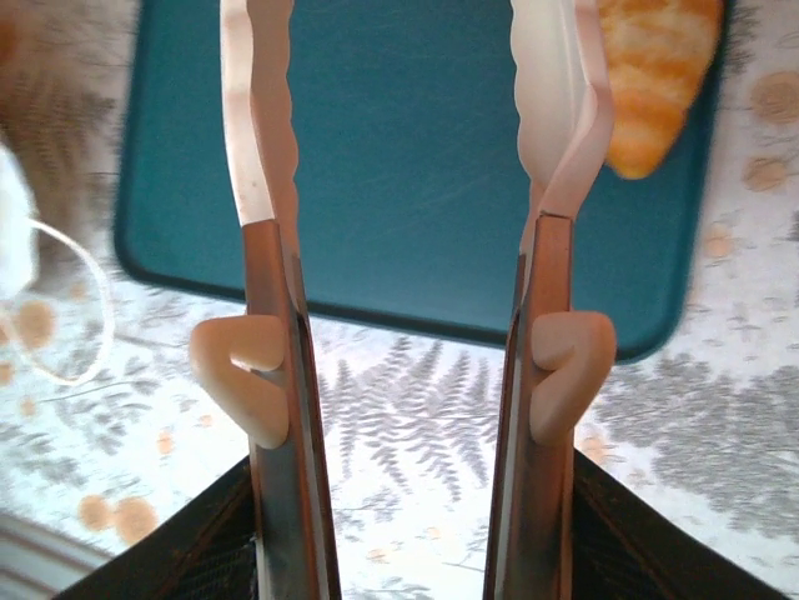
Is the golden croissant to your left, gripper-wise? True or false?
false
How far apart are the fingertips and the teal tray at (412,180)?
0.231 meters
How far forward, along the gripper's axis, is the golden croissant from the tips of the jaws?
0.182 meters
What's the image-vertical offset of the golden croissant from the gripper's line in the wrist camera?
up: 0.079 meters
